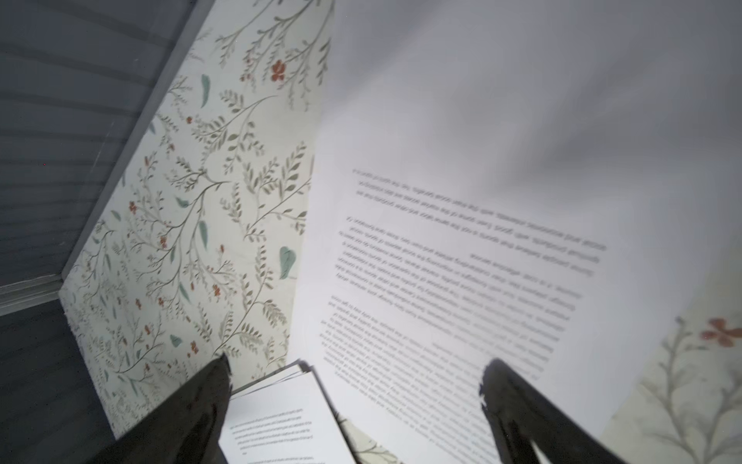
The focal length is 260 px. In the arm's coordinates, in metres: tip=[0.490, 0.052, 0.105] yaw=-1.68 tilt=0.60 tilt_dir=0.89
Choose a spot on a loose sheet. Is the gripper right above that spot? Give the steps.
Loose sheet: pixel (462, 281)
Spot straight below the gripper: (424, 288)
Offset right in the image ≈ 0.023 m
Offset up in the image ≈ 0.009 m
Image right, in the arm's axes = (cos(yaw), sin(yaw)) = (cos(-1.68), sin(-1.68)) = (-0.109, -0.994)
Image up, in the arm's axes = (-sin(yaw), cos(yaw)) = (0.994, -0.109)
Move = offset right · image right + offset up · image up = 0.023 · (-0.109, -0.994) + 0.009 · (0.994, -0.109) = (0.006, -0.024) m
Target = tip + move = (0.490, 0.052) + (0.006, -0.024) = (0.496, 0.028) m
Length of the move = √(0.006² + (-0.024)²) = 0.025 m
Lined up (within 0.02 m)? 0.025 ≥ 0.02, so no
